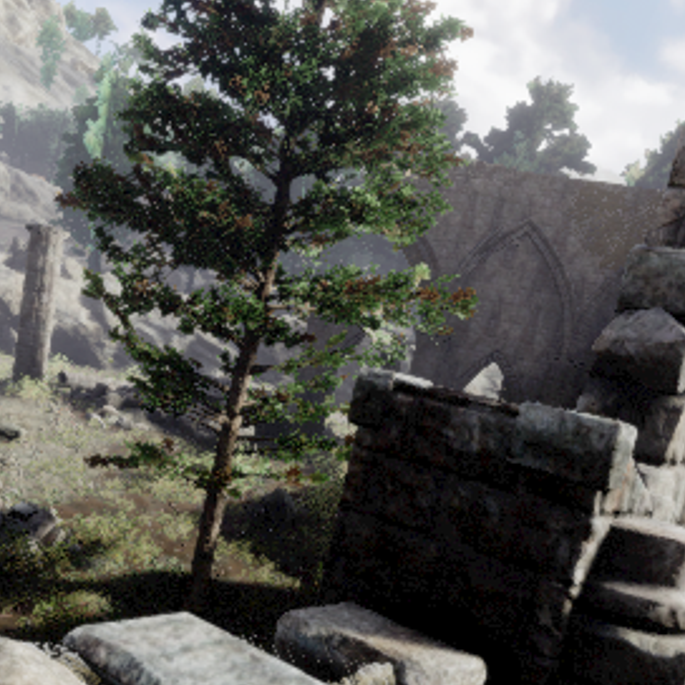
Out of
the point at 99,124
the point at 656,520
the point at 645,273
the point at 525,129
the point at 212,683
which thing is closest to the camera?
the point at 212,683

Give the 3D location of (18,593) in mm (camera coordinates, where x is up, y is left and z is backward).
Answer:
(-4280, 5587, -12864)

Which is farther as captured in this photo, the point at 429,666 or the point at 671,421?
the point at 671,421

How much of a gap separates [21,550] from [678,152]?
12.1m

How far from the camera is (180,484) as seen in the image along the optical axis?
61.8ft

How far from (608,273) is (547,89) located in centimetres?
2724

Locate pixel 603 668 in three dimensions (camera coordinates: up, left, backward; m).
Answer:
(-1.47, -1.17, -3.52)

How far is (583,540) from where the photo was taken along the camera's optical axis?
140 inches

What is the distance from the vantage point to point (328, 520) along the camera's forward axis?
19.4m

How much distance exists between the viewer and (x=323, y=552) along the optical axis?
1742 cm

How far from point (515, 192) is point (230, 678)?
82.2 ft

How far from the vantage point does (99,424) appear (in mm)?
22125

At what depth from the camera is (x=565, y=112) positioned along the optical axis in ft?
166

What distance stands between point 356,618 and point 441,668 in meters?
0.54

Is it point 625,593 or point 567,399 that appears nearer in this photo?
point 625,593

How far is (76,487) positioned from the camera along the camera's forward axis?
1794 centimetres

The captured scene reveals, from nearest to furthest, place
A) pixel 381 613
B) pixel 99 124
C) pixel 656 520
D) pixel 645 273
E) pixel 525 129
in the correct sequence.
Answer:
pixel 381 613, pixel 656 520, pixel 645 273, pixel 99 124, pixel 525 129

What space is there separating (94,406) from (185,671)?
22102 mm

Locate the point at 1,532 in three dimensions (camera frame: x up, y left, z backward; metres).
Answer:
(-3.57, 6.48, -14.33)

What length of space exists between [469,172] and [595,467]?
23371 millimetres

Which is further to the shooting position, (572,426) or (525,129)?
(525,129)

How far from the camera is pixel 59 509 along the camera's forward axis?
54.3 ft

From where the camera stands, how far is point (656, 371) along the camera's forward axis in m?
5.55
